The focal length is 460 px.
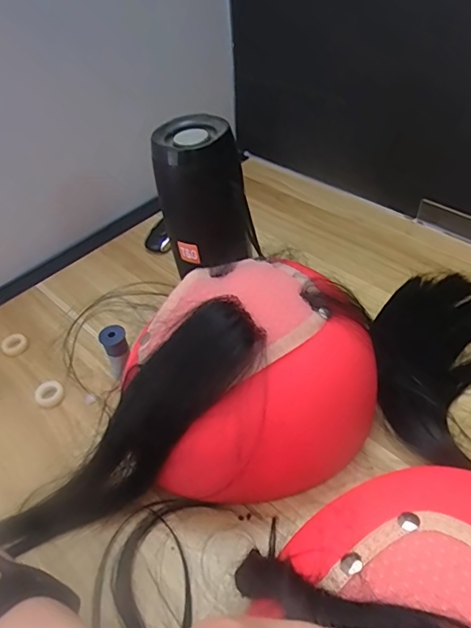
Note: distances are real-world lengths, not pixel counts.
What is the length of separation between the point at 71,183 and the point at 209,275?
20.7 centimetres

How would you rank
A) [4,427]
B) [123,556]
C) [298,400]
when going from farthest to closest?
[4,427], [123,556], [298,400]

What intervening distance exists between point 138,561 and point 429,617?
0.198 meters

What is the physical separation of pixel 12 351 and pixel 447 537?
399mm

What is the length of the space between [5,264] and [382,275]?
390 millimetres

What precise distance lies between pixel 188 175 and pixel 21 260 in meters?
0.248

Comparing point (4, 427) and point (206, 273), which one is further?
point (4, 427)

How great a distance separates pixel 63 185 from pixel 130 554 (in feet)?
1.045

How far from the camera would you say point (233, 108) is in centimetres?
63.1

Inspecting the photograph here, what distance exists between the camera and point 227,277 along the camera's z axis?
31.8 centimetres

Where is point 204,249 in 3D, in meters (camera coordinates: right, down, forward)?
(-0.025, -0.052, 0.371)

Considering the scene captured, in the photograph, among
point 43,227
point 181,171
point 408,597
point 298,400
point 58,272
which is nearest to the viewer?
point 408,597

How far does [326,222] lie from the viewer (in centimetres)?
54.5

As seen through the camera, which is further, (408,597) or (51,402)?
(51,402)

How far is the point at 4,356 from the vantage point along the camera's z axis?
44.4 centimetres

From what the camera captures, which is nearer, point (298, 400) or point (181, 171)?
point (298, 400)

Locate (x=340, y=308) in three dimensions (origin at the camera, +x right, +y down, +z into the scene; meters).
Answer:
(0.070, -0.004, 0.306)

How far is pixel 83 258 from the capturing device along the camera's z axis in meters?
0.535

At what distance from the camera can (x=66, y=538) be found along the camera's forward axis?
0.322 m

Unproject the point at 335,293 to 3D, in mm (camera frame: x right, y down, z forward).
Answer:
(67, -14, 310)

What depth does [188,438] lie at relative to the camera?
275 mm

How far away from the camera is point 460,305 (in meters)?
0.447

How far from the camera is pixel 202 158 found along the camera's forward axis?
33.6 centimetres
